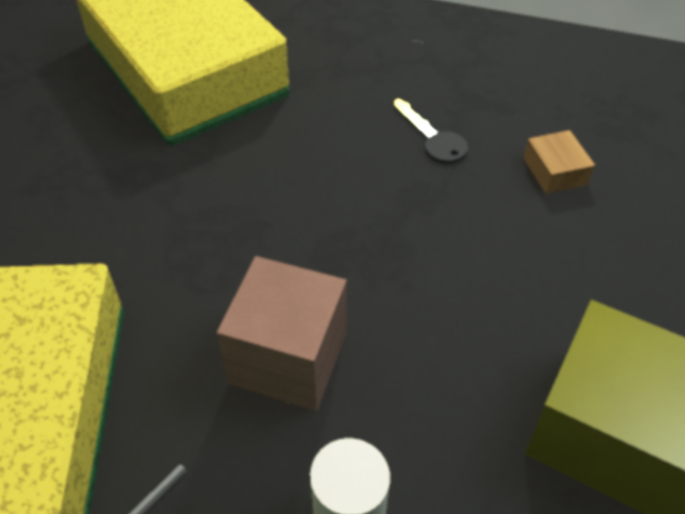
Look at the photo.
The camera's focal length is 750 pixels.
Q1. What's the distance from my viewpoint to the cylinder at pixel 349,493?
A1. about 0.235 m

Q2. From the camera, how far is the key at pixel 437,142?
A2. about 0.377 m

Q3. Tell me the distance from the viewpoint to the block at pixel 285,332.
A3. about 0.267 m

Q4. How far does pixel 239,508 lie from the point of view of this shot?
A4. about 0.265 m

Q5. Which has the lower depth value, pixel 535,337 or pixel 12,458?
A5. pixel 12,458

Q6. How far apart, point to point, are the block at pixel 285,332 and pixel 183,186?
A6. about 0.127 m

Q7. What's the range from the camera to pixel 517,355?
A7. about 0.304 m

